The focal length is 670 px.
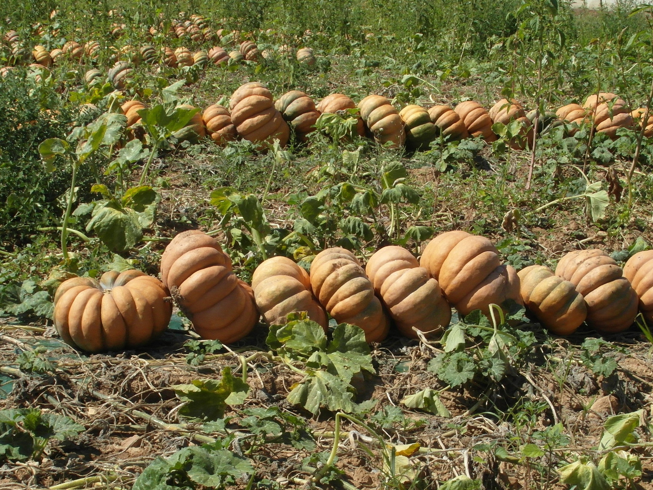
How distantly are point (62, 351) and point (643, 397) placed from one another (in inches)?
121

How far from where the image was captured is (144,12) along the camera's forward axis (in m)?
8.91

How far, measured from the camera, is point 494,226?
5343 millimetres

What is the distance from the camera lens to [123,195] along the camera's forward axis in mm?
4973

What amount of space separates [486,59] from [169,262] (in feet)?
24.6

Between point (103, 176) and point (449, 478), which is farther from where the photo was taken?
point (103, 176)

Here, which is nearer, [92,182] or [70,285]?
[70,285]

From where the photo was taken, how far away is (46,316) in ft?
12.7

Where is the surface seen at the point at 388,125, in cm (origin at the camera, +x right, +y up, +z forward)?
(59, 114, 640)

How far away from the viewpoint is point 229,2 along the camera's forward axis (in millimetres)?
10493

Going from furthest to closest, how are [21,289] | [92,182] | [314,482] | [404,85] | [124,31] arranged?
[124,31]
[404,85]
[92,182]
[21,289]
[314,482]

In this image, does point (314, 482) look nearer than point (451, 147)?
Yes

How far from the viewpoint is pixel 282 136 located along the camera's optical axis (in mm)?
6551

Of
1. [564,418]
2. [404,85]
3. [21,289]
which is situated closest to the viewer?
[564,418]

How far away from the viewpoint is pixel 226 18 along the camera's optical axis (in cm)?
1080

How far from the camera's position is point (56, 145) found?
4360 mm

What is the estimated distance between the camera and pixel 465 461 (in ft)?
9.11

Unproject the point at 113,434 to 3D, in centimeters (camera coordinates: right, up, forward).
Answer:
(-97, -86, 305)

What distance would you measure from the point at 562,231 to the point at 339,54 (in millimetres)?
5940

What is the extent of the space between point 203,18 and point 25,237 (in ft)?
23.1

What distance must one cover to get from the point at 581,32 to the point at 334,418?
35.5 ft

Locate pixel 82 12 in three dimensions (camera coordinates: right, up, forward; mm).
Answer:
(-3421, 3262, 9423)

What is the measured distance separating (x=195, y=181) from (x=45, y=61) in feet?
15.2
